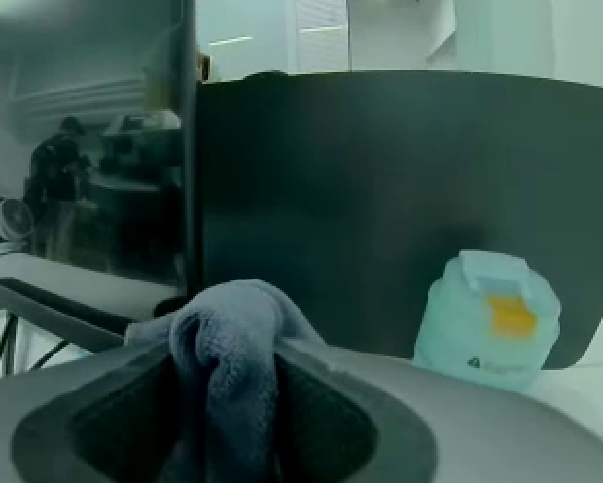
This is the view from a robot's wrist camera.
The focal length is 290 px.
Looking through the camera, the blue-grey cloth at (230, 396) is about 8.2cm away.
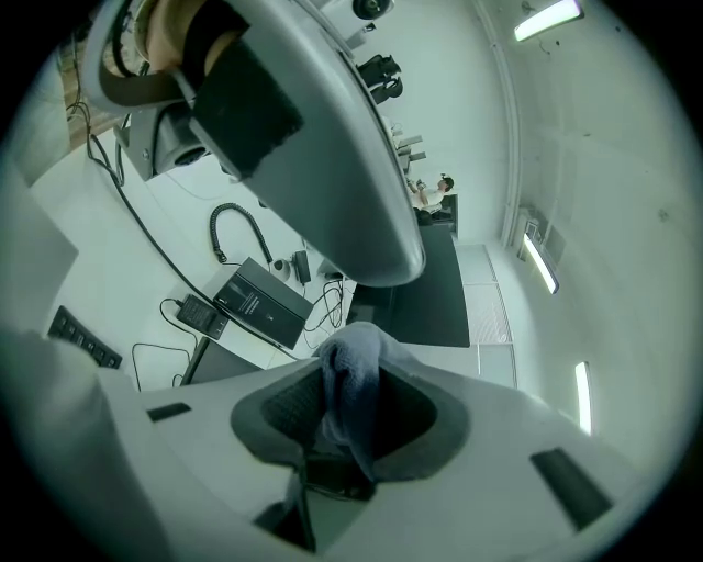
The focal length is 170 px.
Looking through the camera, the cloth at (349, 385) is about 8.0cm away.
